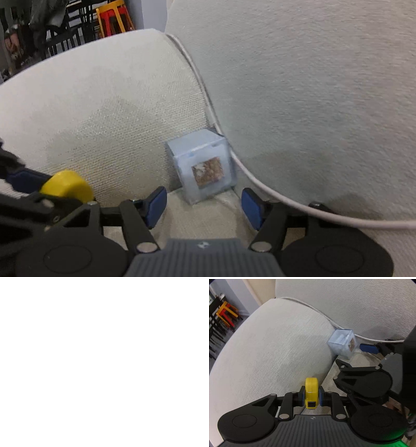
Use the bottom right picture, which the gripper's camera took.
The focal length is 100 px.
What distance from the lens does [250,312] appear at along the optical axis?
104.5 centimetres

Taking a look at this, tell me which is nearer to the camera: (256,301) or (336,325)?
(336,325)

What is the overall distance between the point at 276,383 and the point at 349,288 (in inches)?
8.03

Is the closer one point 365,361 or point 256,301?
point 365,361

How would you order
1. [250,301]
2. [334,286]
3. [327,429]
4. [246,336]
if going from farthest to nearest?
[250,301], [246,336], [334,286], [327,429]

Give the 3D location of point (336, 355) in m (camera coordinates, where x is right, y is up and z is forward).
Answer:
(0.051, 0.021, 0.203)

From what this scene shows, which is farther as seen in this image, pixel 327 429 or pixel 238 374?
pixel 238 374

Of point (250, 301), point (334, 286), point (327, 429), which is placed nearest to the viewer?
point (327, 429)

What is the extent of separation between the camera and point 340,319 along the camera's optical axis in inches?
6.80

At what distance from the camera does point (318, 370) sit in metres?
0.187

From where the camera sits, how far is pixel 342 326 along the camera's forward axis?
182 mm

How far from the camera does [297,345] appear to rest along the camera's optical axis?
169 millimetres

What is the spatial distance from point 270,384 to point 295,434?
12.0cm

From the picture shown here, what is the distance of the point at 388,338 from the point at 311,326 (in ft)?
0.500

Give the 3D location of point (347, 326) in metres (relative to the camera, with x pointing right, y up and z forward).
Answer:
(0.071, 0.078, 0.174)

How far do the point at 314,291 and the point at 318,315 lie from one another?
0.057m

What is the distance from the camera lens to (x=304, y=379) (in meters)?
0.172

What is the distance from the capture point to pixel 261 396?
142 mm

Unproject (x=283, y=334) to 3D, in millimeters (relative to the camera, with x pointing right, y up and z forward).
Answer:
(-55, 57, 168)

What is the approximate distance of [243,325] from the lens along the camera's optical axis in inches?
6.90

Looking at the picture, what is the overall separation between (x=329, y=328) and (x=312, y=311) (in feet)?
0.177

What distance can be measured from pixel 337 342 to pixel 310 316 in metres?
0.080

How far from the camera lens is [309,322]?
18.1 centimetres
